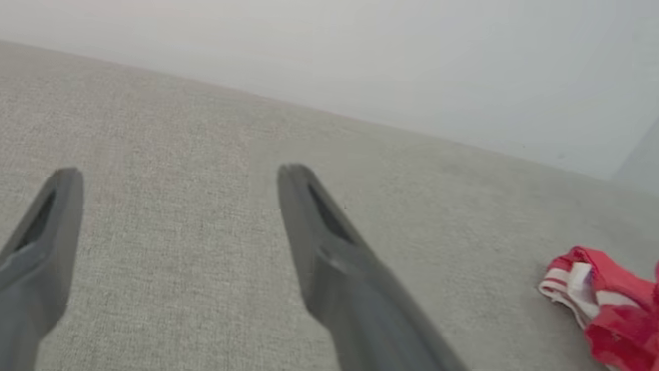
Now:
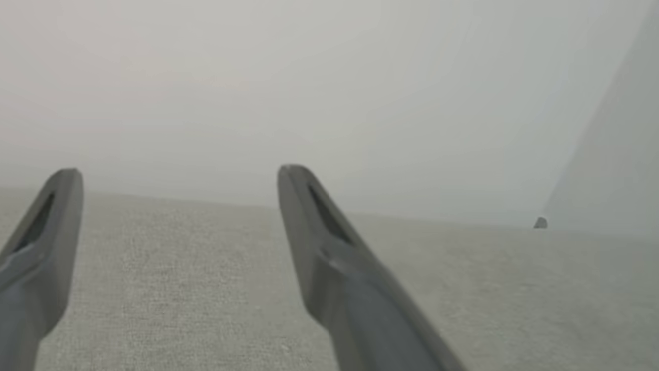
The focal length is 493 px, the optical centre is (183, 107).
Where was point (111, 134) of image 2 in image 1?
[206, 32]
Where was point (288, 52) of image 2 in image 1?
out of view
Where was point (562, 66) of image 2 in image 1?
[640, 19]
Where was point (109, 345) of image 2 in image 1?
[215, 153]
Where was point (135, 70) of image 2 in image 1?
out of view
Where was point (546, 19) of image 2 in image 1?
out of view
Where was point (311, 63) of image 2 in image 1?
out of view
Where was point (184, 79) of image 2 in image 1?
out of view
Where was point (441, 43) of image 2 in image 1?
out of view
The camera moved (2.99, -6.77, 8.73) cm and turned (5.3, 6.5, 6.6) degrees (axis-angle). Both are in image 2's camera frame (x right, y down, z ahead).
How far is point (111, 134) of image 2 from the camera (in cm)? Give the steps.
In image 1: (206, 32)
Lens distortion: small
With the camera's turn undone = (206, 32) rotated by (-5.3, -6.5, -6.6) degrees = (144, 79)
Parallax in y = 79 - 134 = -55 px
Pixels from centre = 79 - 107 = -28 px
Depth = (focal length × move down - pixels from centre × move ahead) / parallax = (493 × (-6.77) - (-28) × 8.73) / (-55) = (-3337.61 - (-244.44)) / (-55) = -3093.17 / (-55) = 56.2 cm
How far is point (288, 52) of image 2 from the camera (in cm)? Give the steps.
In image 1: out of view, so can't triangulate
Depth by eye ≈ 55.4 cm
